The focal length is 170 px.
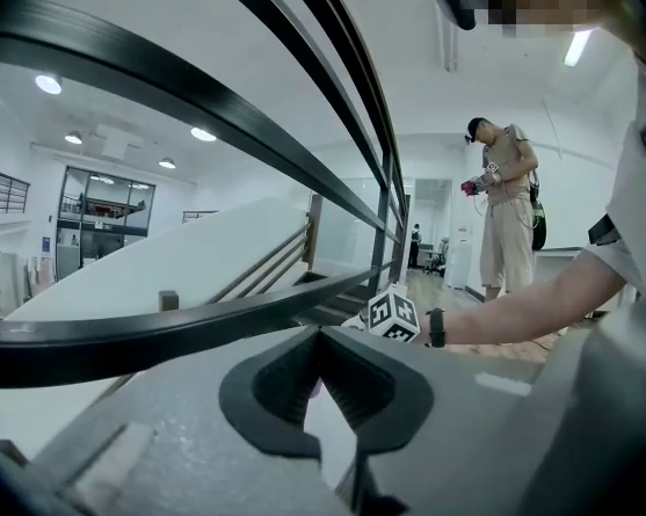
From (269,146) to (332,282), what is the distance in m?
0.231

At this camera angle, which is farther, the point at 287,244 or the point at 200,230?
the point at 287,244

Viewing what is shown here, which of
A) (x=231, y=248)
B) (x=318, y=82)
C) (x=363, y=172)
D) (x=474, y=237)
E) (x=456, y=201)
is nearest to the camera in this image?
(x=318, y=82)

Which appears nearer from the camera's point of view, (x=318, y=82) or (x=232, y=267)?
(x=318, y=82)

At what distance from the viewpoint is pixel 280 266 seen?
225.7 centimetres

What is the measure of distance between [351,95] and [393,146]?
2.733 m

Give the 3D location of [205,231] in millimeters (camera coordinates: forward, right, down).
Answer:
(1403, -1071, -226)

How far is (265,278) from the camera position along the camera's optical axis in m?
2.043

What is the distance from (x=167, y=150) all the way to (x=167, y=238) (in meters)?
6.117

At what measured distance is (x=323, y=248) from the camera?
185.61 inches

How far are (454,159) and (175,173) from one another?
8.795 metres

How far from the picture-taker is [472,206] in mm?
2522

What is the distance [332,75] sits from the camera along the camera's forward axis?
19.4cm

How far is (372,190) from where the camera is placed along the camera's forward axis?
4039 millimetres

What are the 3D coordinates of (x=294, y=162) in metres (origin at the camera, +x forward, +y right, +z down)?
(0.171, -0.031, -0.103)

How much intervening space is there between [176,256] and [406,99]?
345.4 centimetres

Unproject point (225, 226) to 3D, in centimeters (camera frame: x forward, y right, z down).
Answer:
(156.9, -96.2, -29.7)

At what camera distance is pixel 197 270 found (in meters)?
1.381

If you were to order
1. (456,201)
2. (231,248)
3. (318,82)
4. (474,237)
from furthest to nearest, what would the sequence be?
(456,201) > (474,237) > (231,248) > (318,82)

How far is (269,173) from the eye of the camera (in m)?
3.555

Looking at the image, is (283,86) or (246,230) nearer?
(246,230)

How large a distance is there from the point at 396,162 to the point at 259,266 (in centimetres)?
171.3

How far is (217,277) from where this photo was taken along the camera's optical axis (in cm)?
155.0
